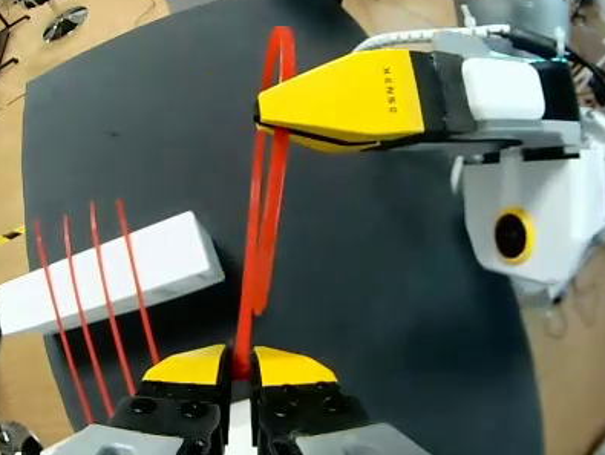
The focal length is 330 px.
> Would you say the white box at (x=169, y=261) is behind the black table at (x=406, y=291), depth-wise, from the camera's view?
no
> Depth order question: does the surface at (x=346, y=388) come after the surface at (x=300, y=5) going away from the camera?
no
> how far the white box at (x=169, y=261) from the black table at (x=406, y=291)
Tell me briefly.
About 30.1 cm.
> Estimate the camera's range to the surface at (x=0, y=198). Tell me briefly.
I'd estimate 113.8 cm.
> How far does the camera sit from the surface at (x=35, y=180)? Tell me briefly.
40.4 cm.
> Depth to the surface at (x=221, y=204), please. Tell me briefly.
It's about 42.4 cm away.
